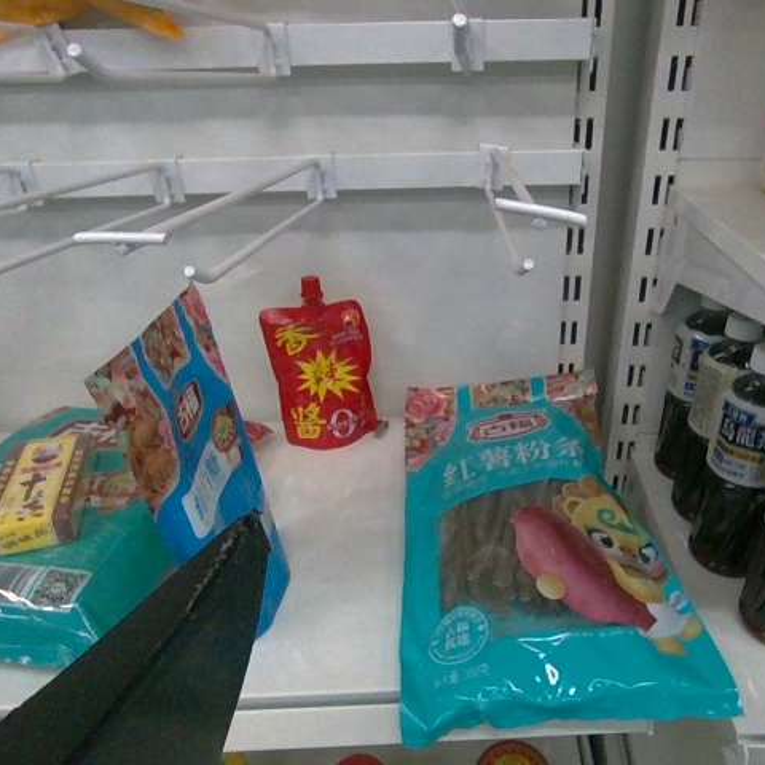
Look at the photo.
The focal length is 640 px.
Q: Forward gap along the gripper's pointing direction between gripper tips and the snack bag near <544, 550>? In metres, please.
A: Roughly 0.256 m
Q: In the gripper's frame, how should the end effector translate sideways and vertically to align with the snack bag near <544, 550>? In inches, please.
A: Right by 1.9 in; down by 9.9 in
